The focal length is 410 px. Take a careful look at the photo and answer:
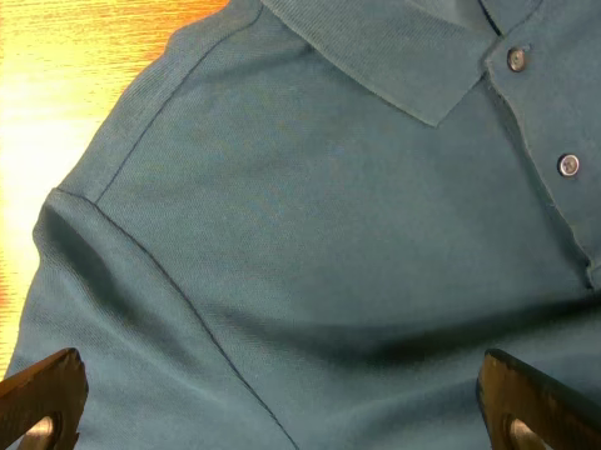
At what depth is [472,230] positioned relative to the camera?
0.207m

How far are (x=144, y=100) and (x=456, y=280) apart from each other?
0.590ft

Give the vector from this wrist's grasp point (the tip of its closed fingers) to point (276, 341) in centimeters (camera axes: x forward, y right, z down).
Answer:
(10.8, -0.8, 2.5)

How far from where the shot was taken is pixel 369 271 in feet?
0.691

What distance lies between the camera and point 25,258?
0.208 m

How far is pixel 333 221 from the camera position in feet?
0.681

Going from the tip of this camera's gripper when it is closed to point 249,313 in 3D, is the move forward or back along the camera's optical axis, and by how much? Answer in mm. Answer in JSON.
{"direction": "forward", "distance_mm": 115}

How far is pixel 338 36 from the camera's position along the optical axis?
189mm

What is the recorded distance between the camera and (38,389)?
2.98 inches

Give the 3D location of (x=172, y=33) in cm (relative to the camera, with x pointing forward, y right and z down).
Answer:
(20.3, -6.5, -9.8)

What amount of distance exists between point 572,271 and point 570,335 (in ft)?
0.101

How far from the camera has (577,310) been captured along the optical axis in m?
0.206

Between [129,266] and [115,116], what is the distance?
2.96 inches

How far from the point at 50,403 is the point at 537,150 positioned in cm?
20.9

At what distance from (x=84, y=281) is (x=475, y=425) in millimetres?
207

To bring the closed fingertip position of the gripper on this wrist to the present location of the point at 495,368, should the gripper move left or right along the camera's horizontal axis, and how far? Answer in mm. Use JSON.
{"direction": "right", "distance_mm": 47}

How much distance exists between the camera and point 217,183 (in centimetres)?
20.5

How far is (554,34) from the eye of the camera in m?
0.189

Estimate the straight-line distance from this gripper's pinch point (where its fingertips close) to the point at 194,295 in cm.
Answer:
12.4

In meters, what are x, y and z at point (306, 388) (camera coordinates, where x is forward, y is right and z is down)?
(0.202, 0.003, 0.082)

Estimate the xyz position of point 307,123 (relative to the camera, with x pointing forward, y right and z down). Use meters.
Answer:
(0.203, 0.003, -0.051)

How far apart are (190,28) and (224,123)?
47mm
